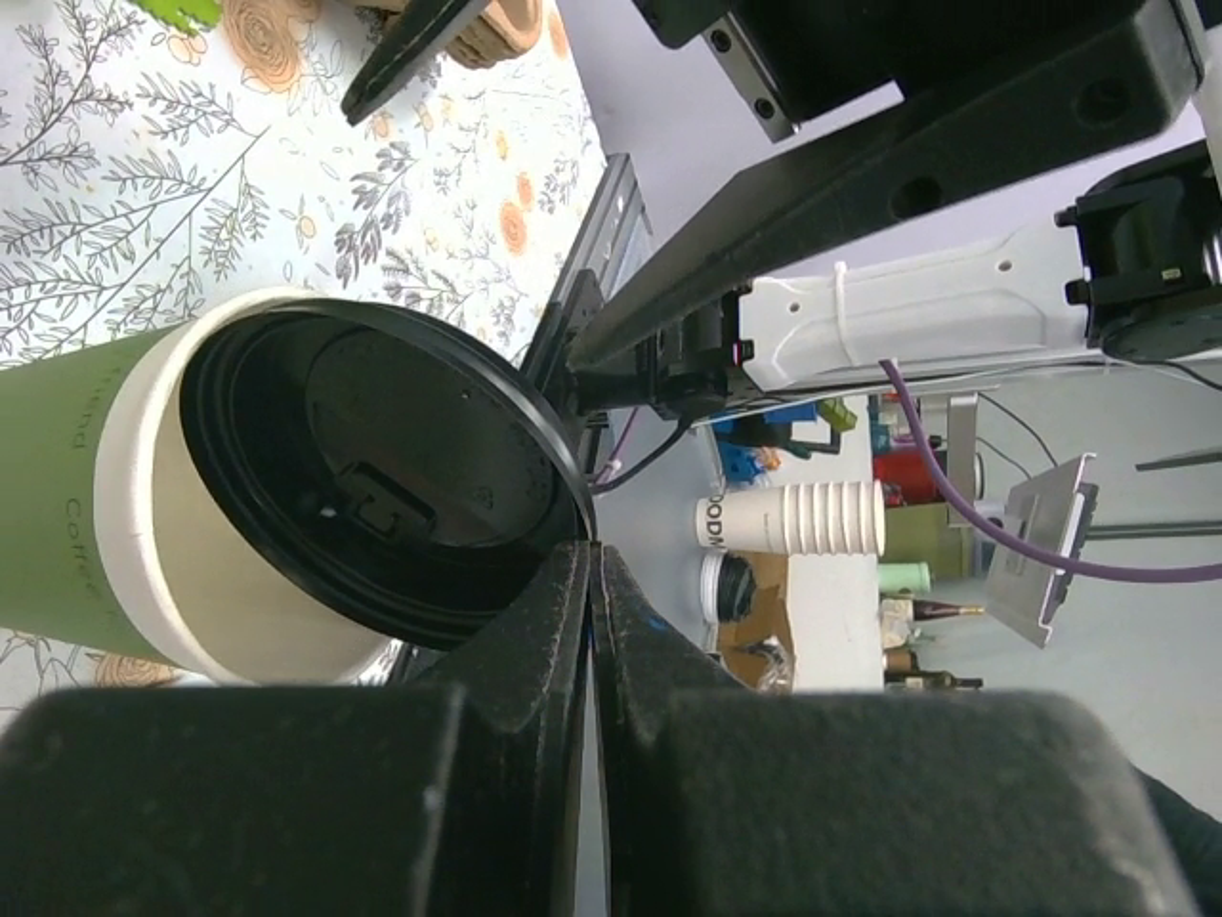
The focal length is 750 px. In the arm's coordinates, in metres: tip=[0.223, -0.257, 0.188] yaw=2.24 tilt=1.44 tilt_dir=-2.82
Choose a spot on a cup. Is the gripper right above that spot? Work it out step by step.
Cup: pixel (125, 562)
Going straight down, the gripper lands at: (362, 573)
Offset right in the picture: about -0.051 m
Offset up in the picture: about -0.007 m
Picture right, in the arm's axes = (cos(yaw), sin(yaw)) = (cos(2.24), sin(2.24)) = (-0.620, 0.784)
Picture up, in the arm's axes = (-sin(yaw), cos(yaw)) = (-0.784, -0.620)
Move = offset right * picture right + offset up * picture up = -0.051 * (-0.620, 0.784) + (-0.007) * (-0.784, -0.620) = (0.037, -0.036) m
New position = tip + move = (0.223, -0.257) + (0.037, -0.036) = (0.260, -0.293) m
Distance to move = sqrt(0.037^2 + (-0.036)^2) = 0.052 m
Lined up (within 0.02 m)? 0.052 >= 0.02, so no
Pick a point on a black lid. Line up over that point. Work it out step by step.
Black lid: pixel (371, 447)
Going straight down, the gripper lands at: (362, 573)
Offset right in the picture: about -0.011 m
Offset up in the picture: about 0.025 m
Picture right, in the arm's axes = (cos(yaw), sin(yaw)) = (cos(2.24), sin(2.24)) = (-0.620, 0.784)
Picture up, in the arm's axes = (-sin(yaw), cos(yaw)) = (-0.784, -0.620)
Move = offset right * picture right + offset up * picture up = -0.011 * (-0.620, 0.784) + 0.025 * (-0.784, -0.620) = (-0.013, -0.024) m
New position = tip + move = (0.223, -0.257) + (-0.013, -0.024) = (0.210, -0.281) m
Distance to move = sqrt((-0.013)^2 + (-0.024)^2) = 0.027 m
Lined up before the move (within 0.02 m)? 0.027 >= 0.02, so no
